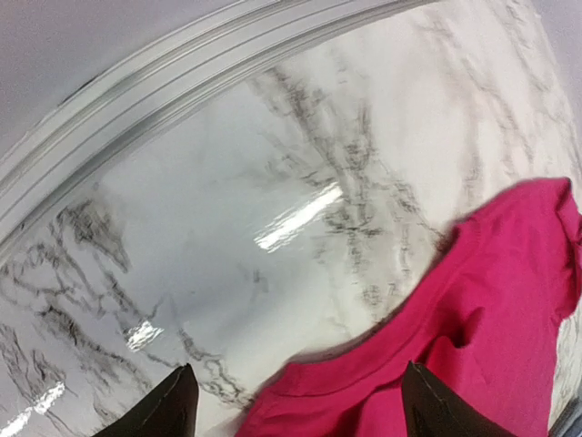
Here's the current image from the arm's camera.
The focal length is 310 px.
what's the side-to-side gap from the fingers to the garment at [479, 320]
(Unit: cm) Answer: Right by 12 cm.
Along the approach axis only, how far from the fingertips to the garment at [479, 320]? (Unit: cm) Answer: 7 cm.
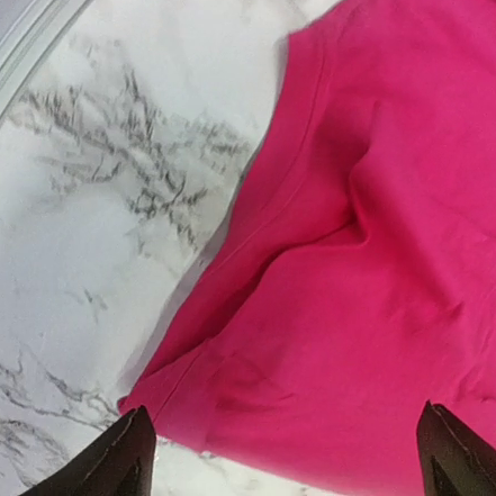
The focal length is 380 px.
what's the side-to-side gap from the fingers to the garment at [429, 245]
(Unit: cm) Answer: Right by 8 cm.
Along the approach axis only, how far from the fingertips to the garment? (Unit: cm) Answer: 12 cm.
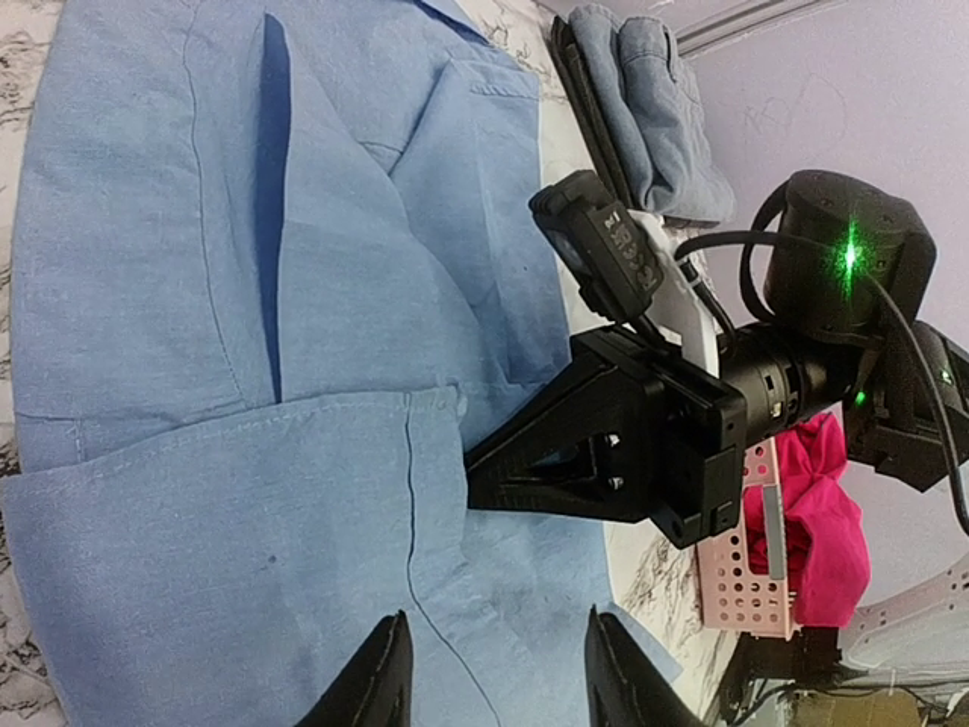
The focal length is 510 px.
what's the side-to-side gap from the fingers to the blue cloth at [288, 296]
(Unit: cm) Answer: Left by 7 cm.
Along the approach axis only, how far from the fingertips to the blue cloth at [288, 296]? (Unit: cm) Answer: 9 cm.
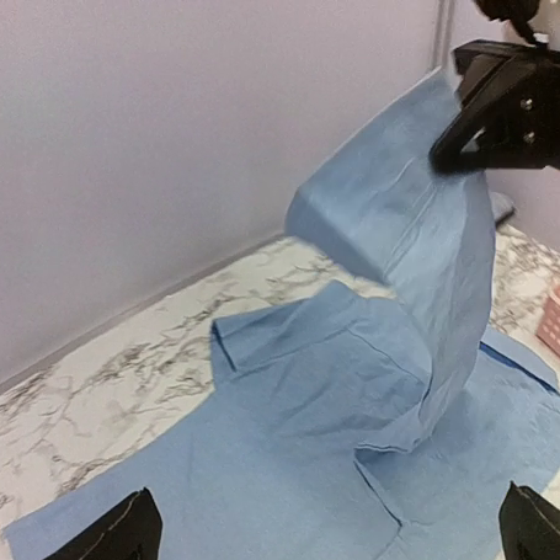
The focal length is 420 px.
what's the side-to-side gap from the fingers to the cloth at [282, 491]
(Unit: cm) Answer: Left by 5 cm.
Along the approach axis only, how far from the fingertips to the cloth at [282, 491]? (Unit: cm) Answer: 21 cm.
